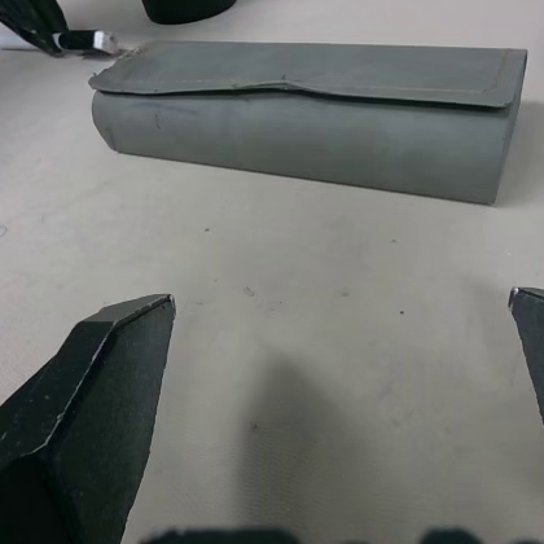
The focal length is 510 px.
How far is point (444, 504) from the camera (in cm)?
10.0
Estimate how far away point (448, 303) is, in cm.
13.3
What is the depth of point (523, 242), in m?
0.144
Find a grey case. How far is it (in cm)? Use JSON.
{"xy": [415, 119], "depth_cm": 14.7}
